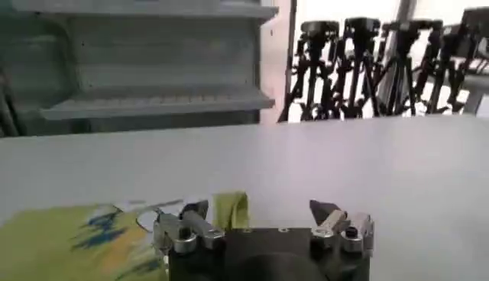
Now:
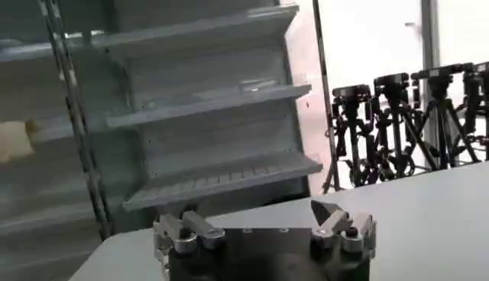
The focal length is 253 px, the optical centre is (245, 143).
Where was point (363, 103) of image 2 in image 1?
[329, 43]
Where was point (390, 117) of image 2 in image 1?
[352, 64]
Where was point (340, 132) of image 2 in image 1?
[300, 72]
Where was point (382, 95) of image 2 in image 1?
[349, 40]
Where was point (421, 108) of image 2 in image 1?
[382, 63]
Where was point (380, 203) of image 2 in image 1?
[320, 139]
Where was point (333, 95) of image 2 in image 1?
[300, 31]
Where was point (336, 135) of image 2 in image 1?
[295, 75]
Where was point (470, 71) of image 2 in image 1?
[437, 30]
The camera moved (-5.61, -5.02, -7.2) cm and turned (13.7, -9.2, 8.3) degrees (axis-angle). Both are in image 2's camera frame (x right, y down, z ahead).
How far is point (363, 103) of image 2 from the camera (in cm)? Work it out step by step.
In image 1: (329, 43)
Lens distortion: small
Without the rotation = (329, 43) rotated by (-13.7, 9.2, -8.3) degrees = (358, 90)
Shift in y = 90 − 103 = -13 px
Pixels from centre = 90 − 143 = -53 px
Depth = (focal length × move down − pixels from centre × move ahead) / shift = (253 × (-5.02) − (-53) × (-7.2)) / (-13) = (-1270.06 − 381.6) / (-13) = -1651.66 / (-13) = 127.1 cm
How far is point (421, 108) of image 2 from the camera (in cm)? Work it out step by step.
In image 1: (382, 63)
Lens distortion: small
Without the rotation = (382, 63) rotated by (-13.7, 9.2, -8.3) degrees = (420, 99)
Shift in y = 99 − 108 = -9 px, too small to triangulate
Estimated depth ≈ 151.0 cm
